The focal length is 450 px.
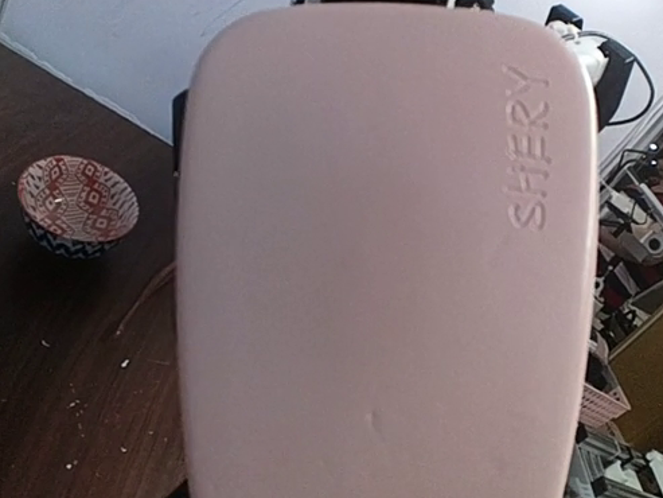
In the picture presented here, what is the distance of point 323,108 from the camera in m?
0.063

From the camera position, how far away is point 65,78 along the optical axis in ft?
2.106

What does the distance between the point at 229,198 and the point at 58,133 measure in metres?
0.552

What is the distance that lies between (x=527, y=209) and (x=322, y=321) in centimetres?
3.4

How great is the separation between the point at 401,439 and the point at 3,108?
61.5 centimetres

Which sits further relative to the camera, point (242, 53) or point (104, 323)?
point (104, 323)

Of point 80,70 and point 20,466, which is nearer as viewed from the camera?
point 20,466

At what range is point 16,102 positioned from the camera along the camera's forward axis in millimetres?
476

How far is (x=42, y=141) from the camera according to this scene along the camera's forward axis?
459mm

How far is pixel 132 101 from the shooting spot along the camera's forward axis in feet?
2.180

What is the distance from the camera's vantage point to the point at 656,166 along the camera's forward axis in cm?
61.9

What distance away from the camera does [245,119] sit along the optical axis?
0.212 ft

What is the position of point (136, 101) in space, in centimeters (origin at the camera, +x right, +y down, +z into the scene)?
(-31.7, -23.8, 66.4)

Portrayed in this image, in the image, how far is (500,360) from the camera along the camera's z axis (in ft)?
0.206

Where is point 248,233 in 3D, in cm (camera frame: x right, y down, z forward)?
(-1.2, -0.2, 6.5)

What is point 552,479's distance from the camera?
63 millimetres

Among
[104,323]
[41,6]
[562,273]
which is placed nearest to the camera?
[562,273]

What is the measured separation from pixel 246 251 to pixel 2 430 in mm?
295

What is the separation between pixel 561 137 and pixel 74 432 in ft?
1.093

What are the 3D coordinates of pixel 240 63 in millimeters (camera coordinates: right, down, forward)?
(-14, -28, 65)

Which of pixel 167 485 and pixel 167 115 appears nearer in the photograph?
pixel 167 485

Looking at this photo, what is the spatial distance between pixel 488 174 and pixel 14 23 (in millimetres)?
863

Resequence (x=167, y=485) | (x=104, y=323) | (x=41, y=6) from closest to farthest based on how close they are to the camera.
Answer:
1. (x=167, y=485)
2. (x=104, y=323)
3. (x=41, y=6)
